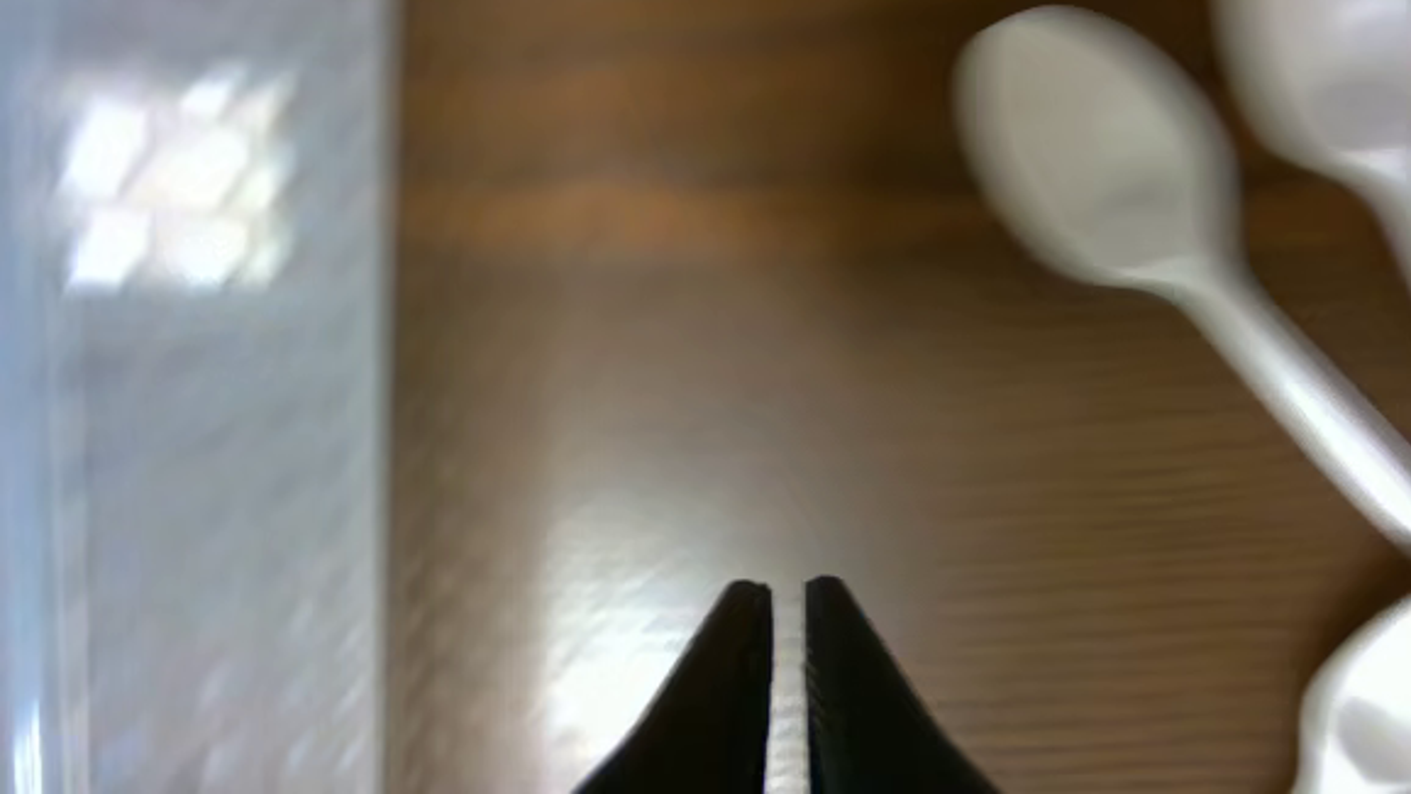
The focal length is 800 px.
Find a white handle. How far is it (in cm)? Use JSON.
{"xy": [1331, 418], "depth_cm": 17.0}
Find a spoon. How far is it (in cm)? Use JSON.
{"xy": [1092, 138], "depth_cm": 16.8}
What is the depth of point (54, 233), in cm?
18.3
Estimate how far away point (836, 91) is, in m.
0.17
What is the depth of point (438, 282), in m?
0.18
